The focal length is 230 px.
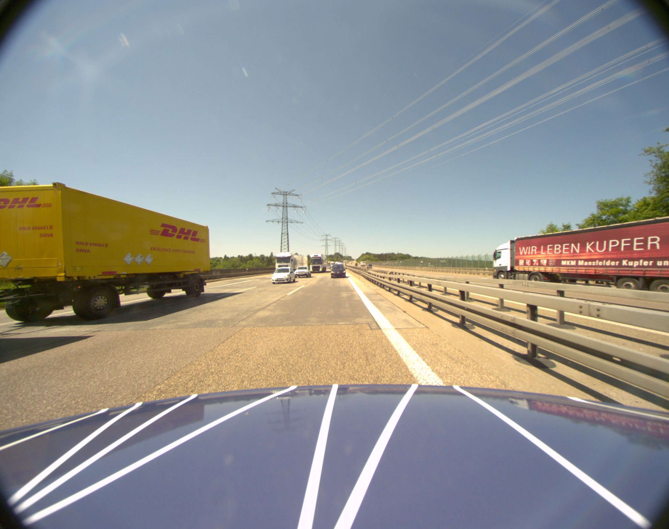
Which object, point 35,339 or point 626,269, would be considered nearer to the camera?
point 35,339

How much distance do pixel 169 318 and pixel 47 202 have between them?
4.49 metres

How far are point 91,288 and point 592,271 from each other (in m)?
24.5

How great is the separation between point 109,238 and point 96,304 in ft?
7.12

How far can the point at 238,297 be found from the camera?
13.1 m

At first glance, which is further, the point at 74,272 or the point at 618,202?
the point at 618,202

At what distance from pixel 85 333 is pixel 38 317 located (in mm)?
3050

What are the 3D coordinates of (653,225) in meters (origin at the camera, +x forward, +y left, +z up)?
(11.56, -15.65, 2.05)

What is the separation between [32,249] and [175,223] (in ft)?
16.2

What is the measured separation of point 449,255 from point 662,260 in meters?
43.2

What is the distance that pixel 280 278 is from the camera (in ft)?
67.6

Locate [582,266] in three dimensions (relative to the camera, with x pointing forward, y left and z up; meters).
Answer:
(14.84, -15.61, 0.05)

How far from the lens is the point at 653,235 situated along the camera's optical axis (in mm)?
11533

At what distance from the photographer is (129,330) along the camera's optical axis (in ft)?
21.8

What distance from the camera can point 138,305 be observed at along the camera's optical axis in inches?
445

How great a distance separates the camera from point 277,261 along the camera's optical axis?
36.4 meters

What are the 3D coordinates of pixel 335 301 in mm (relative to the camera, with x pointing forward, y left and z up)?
(10703, 24, -1550)

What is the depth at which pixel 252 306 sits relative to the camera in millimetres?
9921

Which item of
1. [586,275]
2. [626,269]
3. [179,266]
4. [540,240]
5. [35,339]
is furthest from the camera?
[540,240]

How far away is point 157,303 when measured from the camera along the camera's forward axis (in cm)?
1161

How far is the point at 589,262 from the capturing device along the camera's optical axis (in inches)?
570

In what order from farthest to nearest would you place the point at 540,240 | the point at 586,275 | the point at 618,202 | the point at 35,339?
the point at 618,202, the point at 540,240, the point at 586,275, the point at 35,339

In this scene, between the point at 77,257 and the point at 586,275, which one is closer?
the point at 77,257
